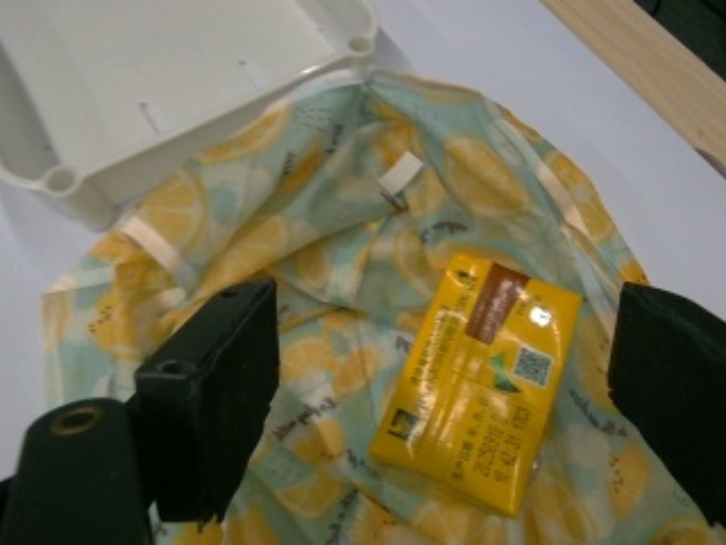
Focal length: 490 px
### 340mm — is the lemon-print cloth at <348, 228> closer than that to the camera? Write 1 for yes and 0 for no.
1

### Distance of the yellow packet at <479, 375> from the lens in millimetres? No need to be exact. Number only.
130

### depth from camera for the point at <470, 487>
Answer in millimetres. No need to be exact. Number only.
120

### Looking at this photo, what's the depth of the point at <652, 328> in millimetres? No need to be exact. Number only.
83

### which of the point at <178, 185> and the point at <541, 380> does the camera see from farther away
point at <178, 185>

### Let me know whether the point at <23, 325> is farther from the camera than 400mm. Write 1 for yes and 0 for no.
0

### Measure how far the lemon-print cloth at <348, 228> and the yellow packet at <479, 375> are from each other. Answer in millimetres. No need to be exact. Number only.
123

